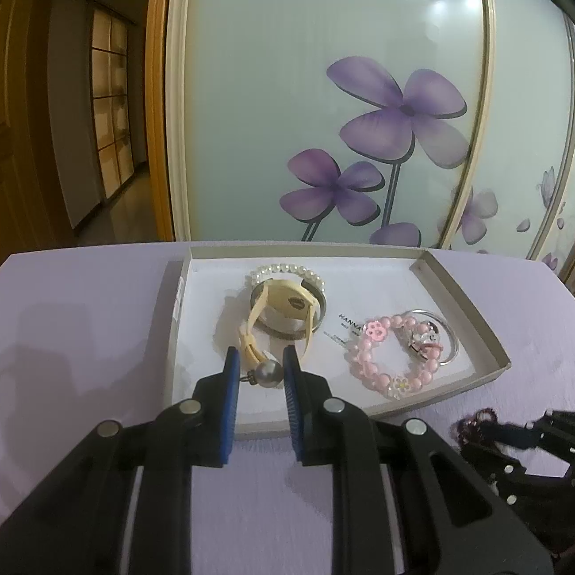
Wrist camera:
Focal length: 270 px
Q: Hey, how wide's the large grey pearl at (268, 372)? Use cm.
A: 1.3 centimetres
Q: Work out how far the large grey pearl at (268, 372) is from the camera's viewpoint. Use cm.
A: 11.7 centimetres
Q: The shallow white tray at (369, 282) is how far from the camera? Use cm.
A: 28.8 centimetres
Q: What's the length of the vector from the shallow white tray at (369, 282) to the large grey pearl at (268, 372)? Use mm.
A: 212 millimetres
